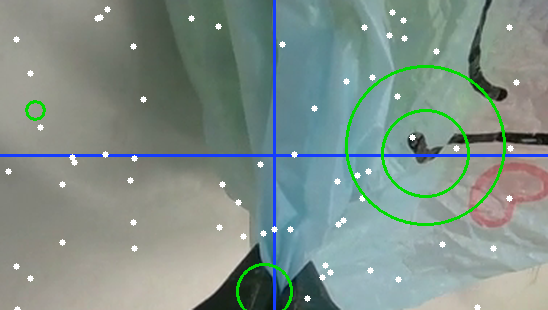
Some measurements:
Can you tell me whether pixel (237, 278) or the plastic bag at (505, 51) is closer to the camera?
pixel (237, 278)

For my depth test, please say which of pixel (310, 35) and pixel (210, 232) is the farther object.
pixel (210, 232)

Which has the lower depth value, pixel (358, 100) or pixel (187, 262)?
pixel (358, 100)

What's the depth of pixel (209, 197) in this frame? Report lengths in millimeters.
206

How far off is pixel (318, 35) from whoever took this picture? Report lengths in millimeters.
126

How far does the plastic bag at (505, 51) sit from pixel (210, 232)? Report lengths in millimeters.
114

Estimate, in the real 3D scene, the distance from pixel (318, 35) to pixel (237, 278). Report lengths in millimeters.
50

